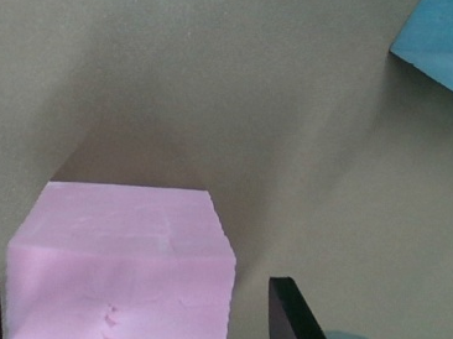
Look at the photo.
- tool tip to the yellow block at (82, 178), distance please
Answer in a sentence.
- There isn't a yellow block in this view.
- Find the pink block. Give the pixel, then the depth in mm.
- (119, 304), 131 millimetres
